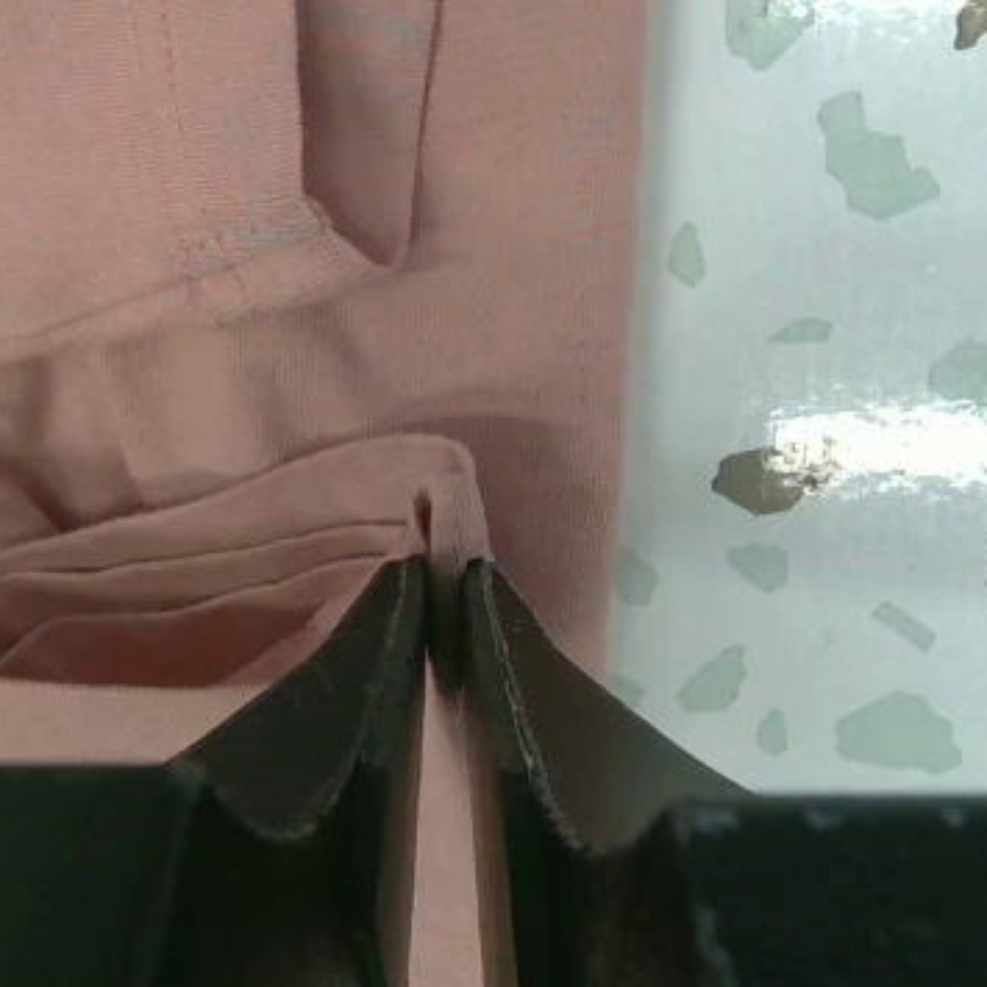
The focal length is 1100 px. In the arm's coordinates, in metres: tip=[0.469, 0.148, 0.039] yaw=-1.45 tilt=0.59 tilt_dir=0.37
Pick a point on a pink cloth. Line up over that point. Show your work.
Pink cloth: pixel (84, 182)
Spot straight below the gripper: (440, 588)
Offset right in the picture ≈ -0.049 m
Offset up in the picture ≈ 0.053 m
Picture right, in the arm's axes = (cos(yaw), sin(yaw)) = (cos(-1.45), sin(-1.45)) = (0.121, -0.993)
Picture up, in the arm's axes = (-sin(yaw), cos(yaw)) = (0.993, 0.121)
Move = offset right * picture right + offset up * picture up = -0.049 * (0.121, -0.993) + 0.053 * (0.993, 0.121) = (0.047, 0.055) m
Goal = tip + move = (0.469, 0.148) + (0.047, 0.055) = (0.516, 0.203) m
Distance to move = sqrt(0.047^2 + 0.055^2) = 0.072 m
Lined up to begin with (within 0.02 m)? 0.072 >= 0.02, so no
